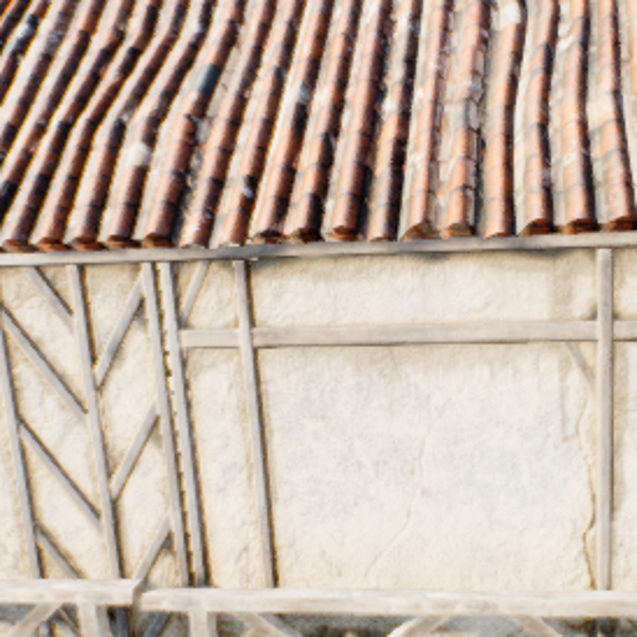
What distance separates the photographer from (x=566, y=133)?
3.62 m

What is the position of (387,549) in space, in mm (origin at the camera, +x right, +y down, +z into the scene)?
(388, 1250, 3948)

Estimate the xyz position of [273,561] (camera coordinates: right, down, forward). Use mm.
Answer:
(-219, 1332, 4103)

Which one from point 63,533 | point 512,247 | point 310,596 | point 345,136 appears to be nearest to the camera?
point 512,247

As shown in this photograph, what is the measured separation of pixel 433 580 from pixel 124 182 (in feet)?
8.69

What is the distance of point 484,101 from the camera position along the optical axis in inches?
156

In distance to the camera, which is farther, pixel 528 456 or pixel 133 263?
pixel 133 263

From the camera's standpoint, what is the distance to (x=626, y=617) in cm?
365

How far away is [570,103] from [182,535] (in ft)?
10.2

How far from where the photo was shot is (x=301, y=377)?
3925 millimetres

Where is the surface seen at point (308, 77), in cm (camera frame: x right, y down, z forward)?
(-2, -135, 433)

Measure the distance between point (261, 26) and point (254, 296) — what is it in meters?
1.88

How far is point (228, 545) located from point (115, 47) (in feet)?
10.2

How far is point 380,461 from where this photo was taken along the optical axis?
12.7 feet

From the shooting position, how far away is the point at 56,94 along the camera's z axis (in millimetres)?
4766

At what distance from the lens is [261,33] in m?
4.75

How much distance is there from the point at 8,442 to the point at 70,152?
1.64 meters

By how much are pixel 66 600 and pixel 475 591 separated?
7.01 ft

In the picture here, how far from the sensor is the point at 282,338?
12.7 feet

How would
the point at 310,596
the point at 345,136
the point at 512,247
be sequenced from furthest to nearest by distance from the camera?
the point at 345,136 → the point at 310,596 → the point at 512,247

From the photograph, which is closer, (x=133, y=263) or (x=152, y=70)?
(x=133, y=263)

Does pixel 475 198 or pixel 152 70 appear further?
pixel 152 70

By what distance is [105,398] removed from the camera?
13.9 feet
